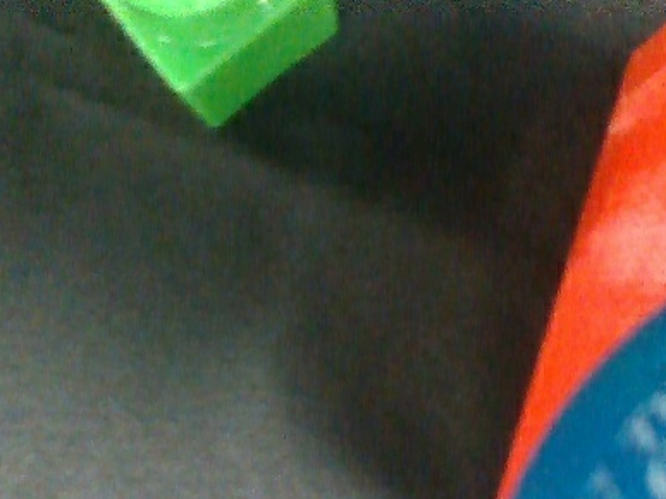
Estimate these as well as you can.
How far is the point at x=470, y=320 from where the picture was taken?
The camera is 20.2 cm from the point at x=470, y=320.

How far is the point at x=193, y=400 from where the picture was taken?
The camera is 20.4 cm from the point at x=193, y=400.

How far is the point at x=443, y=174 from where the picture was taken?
The camera is 20.3 cm from the point at x=443, y=174.

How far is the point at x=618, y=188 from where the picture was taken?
The camera is 17.5 cm from the point at x=618, y=188.

